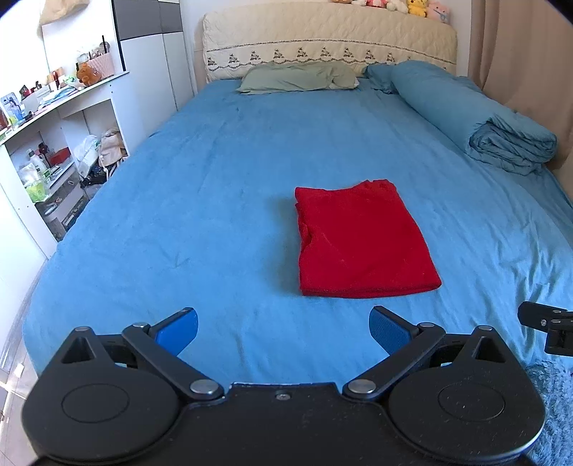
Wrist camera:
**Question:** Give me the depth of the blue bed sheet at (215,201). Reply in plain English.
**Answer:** Its depth is about 22.3in.

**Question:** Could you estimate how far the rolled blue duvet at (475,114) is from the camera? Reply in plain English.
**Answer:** Approximately 24.2in.

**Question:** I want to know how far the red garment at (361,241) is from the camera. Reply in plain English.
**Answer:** Around 17.7in.

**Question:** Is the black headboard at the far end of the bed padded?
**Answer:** The headboard is cream-coloured rather than black, and it does appear padded.

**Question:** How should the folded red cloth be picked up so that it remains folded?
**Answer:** Support it from underneath and lift gently.

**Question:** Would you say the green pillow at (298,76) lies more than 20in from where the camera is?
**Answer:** Yes.

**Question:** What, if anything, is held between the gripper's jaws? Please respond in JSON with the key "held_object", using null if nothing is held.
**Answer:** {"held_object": null}

